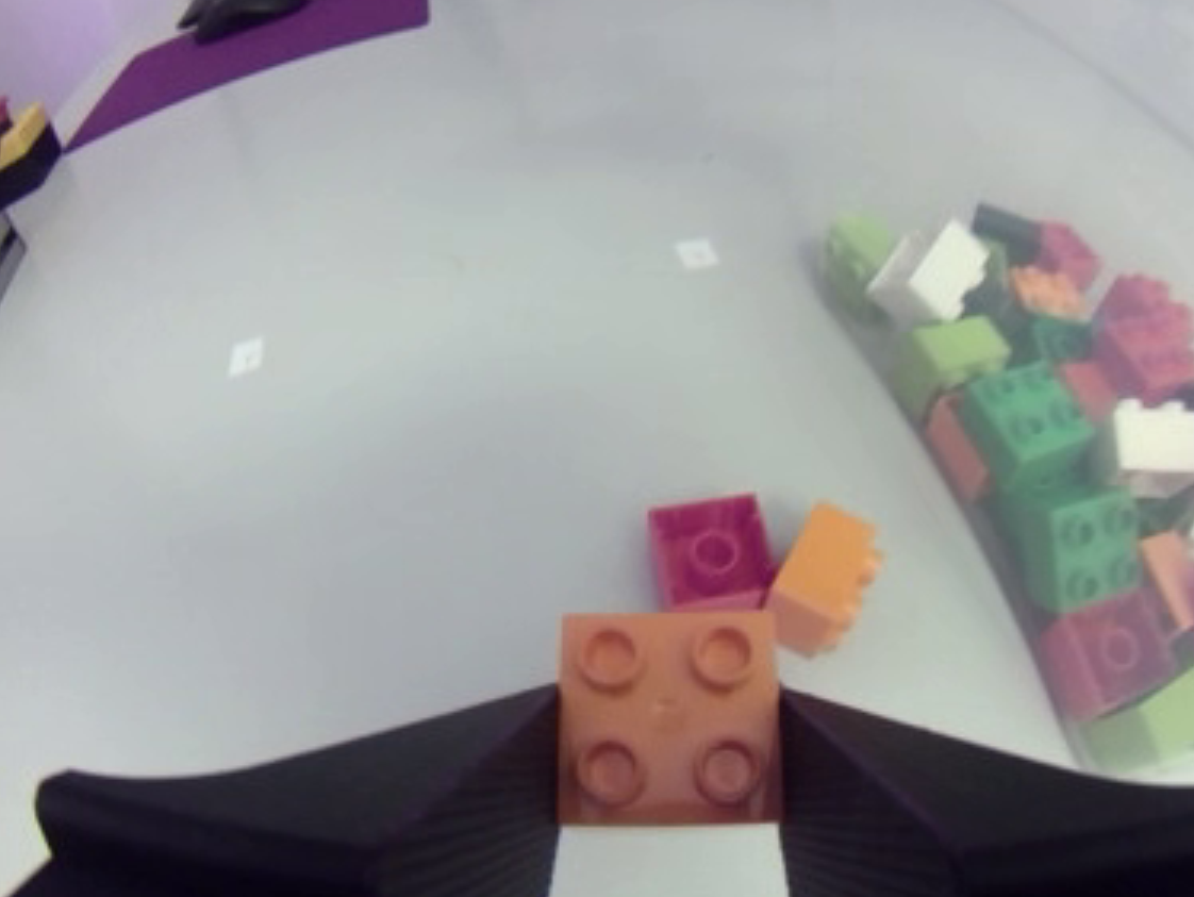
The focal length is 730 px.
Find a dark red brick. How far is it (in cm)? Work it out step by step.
Pixel: (710, 550)
Edges: (656, 565), (766, 548)
Apparent size = √((766 − 656)² + (565 − 548)²) = 111 px
Actual size ≈ 3.2 cm
Depth = focal length × actual size / apparent size = 730 × 3.2 / 111 = 21.0 cm
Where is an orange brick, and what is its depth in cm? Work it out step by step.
Pixel: (668, 716)
Edges: (665, 615), (670, 825)
Apparent size = √((670 − 665)² + (825 − 615)²) = 210 px
Actual size ≈ 2.9 cm
Depth = focal length × actual size / apparent size = 730 × 2.9 / 210 = 10.1 cm
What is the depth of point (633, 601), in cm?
21.4
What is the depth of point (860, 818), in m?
0.062
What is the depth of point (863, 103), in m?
0.199
